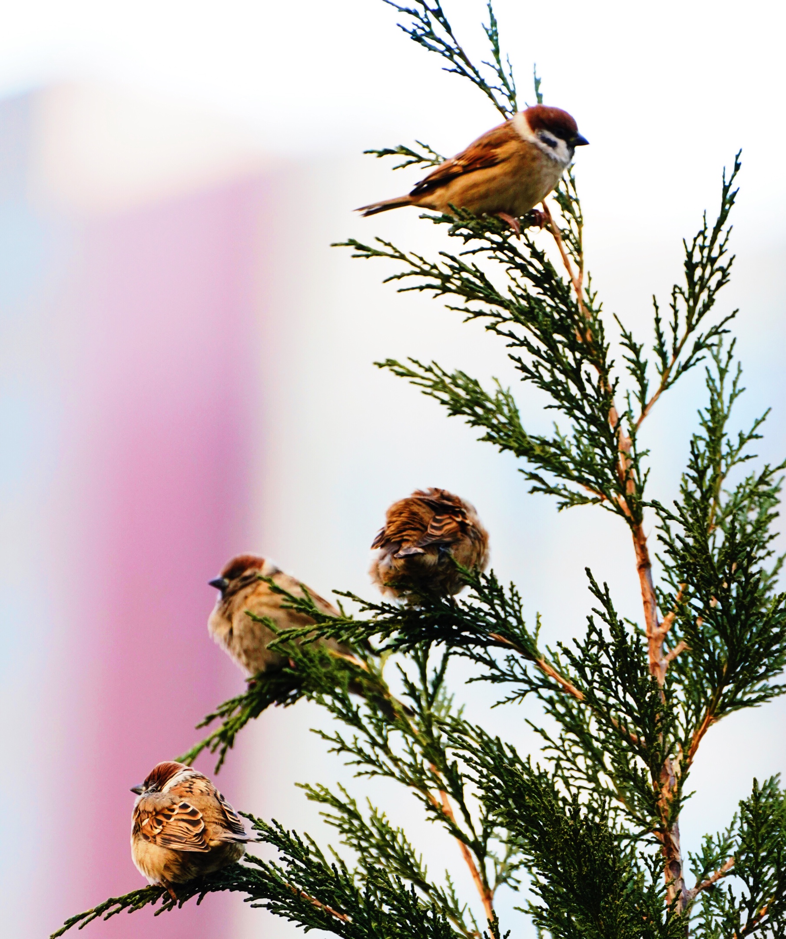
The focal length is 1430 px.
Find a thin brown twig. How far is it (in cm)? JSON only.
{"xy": [650, 619], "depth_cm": 70.6}
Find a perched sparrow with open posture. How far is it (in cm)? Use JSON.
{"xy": [500, 168], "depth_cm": 79.5}
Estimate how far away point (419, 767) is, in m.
0.76
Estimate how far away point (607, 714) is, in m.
0.69
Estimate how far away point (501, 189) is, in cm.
80.2
